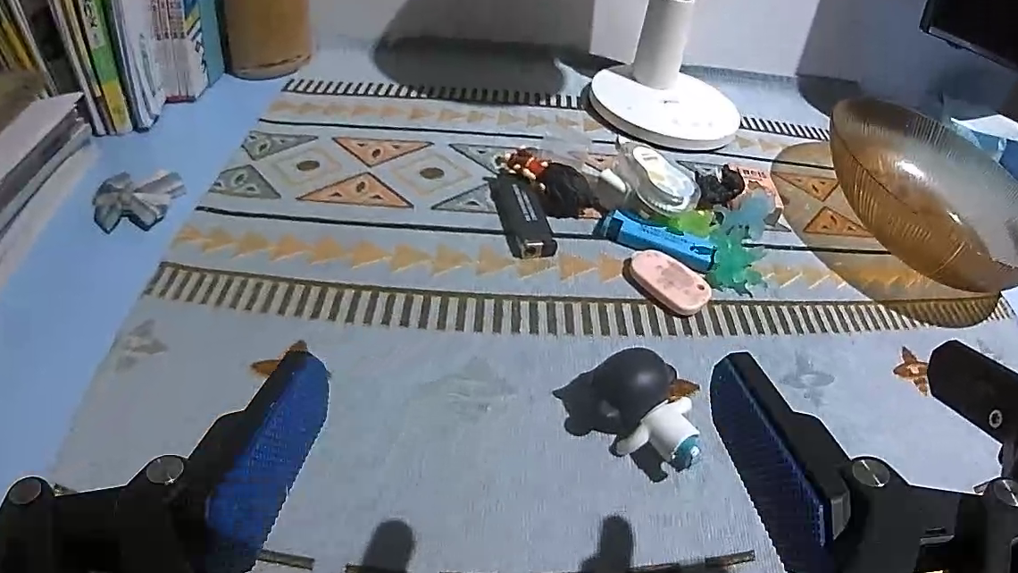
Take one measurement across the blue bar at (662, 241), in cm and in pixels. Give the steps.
Real size ≈ 8.2 cm
Edges: (602, 220), (712, 259)
Apparent size = √((712 − 602)² + (259 − 220)²) = 117 px
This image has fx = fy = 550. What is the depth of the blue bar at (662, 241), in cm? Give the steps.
Distance from the camera = focal length × real size / apparent size = 550 × 8.2 / 117 = 38.5 cm
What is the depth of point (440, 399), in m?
0.266
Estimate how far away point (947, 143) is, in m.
0.469
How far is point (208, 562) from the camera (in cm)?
5.8
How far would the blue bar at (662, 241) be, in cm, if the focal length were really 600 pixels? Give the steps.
Distance from the camera = focal length × real size / apparent size = 600 × 8.2 / 117 = 42.1 cm
